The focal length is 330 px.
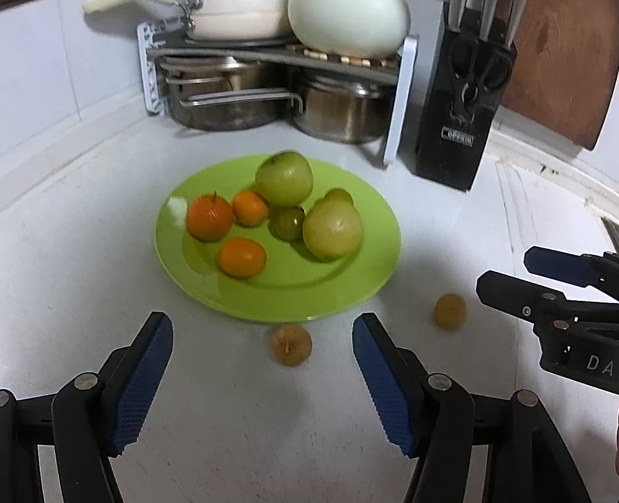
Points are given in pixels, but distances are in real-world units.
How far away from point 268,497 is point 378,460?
6.9cm

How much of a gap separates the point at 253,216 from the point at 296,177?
0.169 feet

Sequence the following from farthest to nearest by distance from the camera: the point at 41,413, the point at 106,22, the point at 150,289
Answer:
1. the point at 106,22
2. the point at 150,289
3. the point at 41,413

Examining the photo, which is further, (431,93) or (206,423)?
(431,93)

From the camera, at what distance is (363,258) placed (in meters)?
0.273

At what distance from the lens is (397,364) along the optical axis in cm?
8.8

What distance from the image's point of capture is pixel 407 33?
323 millimetres

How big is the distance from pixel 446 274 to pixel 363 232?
0.089 m

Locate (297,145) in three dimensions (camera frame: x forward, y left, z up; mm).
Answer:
(435, 15, 146)

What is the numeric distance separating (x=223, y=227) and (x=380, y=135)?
12.21 inches

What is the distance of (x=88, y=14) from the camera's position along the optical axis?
0.283 m

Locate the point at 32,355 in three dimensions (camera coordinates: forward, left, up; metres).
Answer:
(0.173, 0.207, -0.085)

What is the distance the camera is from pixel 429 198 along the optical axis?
1.232ft

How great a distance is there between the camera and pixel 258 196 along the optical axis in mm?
285

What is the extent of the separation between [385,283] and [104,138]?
17.53 inches

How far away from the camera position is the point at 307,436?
0.178 m

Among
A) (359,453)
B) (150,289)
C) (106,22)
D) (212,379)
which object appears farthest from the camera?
(106,22)

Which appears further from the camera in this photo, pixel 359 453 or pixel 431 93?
pixel 431 93

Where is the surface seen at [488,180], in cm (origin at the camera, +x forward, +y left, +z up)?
(43.4, -27.6, 10.1)

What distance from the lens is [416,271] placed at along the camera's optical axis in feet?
0.941

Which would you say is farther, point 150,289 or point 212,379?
point 150,289

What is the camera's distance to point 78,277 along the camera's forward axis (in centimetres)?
23.3

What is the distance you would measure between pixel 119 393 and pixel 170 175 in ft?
1.107
